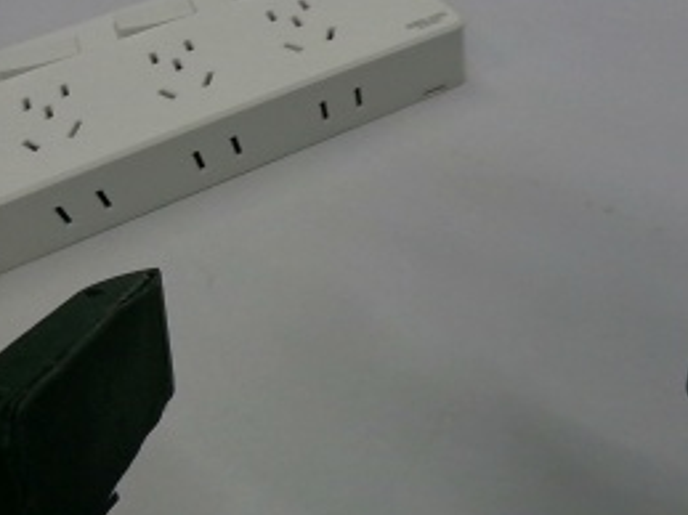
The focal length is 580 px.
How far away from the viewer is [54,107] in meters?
0.19

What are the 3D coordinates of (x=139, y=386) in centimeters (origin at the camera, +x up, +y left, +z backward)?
(-1.8, 2.9, -8.4)

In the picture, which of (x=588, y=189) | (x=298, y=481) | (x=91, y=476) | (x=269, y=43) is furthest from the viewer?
(x=269, y=43)

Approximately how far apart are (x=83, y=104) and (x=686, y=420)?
0.638ft

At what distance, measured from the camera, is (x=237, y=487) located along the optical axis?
0.439 feet

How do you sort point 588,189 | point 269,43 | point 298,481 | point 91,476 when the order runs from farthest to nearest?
point 269,43
point 588,189
point 298,481
point 91,476

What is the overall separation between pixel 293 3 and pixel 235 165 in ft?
0.22

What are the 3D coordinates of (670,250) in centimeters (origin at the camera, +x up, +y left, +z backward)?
(0.2, -9.0, -15.3)

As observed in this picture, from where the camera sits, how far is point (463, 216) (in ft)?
0.56

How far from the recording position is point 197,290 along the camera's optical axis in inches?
6.68

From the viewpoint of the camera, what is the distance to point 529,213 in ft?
0.55

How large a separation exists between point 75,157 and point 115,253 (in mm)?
31

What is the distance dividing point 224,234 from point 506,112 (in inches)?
4.05

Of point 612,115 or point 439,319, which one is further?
point 612,115

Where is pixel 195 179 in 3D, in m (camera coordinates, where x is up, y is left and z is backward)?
(0.025, 0.048, -0.190)

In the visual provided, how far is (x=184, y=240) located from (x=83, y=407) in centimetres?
11.5

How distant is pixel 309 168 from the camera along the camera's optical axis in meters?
0.19

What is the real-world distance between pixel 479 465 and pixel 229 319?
3.01 inches

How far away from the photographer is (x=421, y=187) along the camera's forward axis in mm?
181

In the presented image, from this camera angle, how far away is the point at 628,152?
0.579 ft

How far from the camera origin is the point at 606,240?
0.16 metres

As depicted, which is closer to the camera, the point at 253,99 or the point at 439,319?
the point at 439,319

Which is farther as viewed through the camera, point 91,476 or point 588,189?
point 588,189
